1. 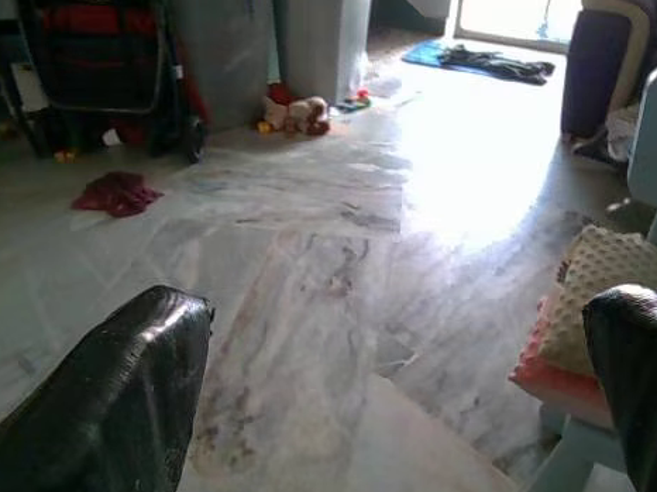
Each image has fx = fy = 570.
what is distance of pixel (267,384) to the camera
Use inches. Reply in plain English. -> Somewhere near 44.1 inches.
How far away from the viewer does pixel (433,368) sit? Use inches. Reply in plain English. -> It's about 45.7 inches away.
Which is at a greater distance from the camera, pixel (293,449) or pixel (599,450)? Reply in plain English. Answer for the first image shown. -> It would be pixel (293,449).
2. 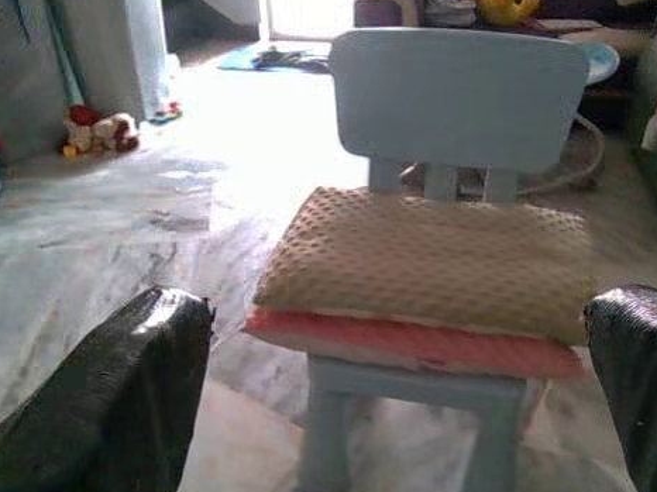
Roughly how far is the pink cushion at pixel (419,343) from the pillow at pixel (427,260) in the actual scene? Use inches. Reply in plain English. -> Around 4.4 inches, point to point.
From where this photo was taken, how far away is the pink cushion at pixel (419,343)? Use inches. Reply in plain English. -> That's 27.9 inches.
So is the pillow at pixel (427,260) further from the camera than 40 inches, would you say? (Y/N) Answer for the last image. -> N
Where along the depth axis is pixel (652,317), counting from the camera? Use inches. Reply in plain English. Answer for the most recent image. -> Estimated at 3.2 inches.
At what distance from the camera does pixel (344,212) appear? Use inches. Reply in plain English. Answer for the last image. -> About 33.9 inches from the camera.
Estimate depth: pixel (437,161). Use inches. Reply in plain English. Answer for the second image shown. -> Maybe 35.2 inches.
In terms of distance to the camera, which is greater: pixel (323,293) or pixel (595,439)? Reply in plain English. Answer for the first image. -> I think pixel (323,293).
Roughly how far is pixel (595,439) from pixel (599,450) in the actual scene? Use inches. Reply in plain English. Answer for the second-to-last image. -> About 0.7 inches.
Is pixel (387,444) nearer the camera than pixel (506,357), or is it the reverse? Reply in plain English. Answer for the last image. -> Pixel (506,357).
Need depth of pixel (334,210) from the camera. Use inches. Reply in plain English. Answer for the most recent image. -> Roughly 34.1 inches from the viewpoint.
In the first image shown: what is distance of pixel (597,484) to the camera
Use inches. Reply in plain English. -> It's roughly 37.3 inches from the lens.
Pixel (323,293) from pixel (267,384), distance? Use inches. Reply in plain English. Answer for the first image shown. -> Best guess: 11.7 inches.
